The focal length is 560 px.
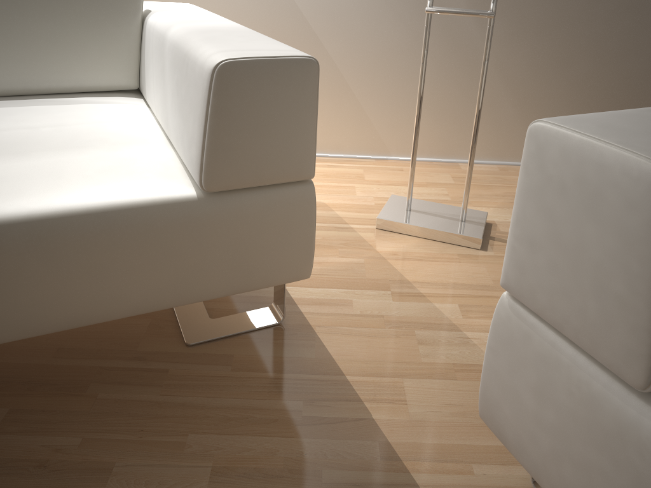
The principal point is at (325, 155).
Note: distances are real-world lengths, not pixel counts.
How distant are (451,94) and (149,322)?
4.40 feet

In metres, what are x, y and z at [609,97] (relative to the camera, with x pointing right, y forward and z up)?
(1.04, 2.03, 0.21)

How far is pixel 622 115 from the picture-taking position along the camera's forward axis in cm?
57

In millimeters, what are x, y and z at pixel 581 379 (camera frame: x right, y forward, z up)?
(243, 529, -213)

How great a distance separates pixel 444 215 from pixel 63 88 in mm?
1040

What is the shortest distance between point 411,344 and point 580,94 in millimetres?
1339

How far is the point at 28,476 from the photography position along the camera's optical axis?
79 centimetres

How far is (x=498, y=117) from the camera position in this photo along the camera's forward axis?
2063 mm

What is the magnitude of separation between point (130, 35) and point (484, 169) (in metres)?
1.33

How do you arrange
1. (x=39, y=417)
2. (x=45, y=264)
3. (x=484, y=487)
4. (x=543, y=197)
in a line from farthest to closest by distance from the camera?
(x=39, y=417) → (x=484, y=487) → (x=45, y=264) → (x=543, y=197)

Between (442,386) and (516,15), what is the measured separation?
54.2 inches

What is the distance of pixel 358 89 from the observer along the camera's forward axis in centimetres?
203

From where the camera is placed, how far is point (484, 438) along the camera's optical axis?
895 mm

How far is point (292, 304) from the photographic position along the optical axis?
1.21 metres

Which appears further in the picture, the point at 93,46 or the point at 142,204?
the point at 93,46

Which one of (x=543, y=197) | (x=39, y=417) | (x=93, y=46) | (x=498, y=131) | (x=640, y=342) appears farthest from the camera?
(x=498, y=131)

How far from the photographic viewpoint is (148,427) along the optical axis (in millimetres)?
882

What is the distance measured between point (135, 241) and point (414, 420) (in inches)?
21.3

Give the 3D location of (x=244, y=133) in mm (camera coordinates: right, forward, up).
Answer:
(-119, 815, 32)

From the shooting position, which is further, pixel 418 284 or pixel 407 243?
pixel 407 243

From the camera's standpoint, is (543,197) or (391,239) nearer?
(543,197)

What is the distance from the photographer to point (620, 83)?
6.62 feet

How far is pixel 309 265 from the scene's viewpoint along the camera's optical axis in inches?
37.5
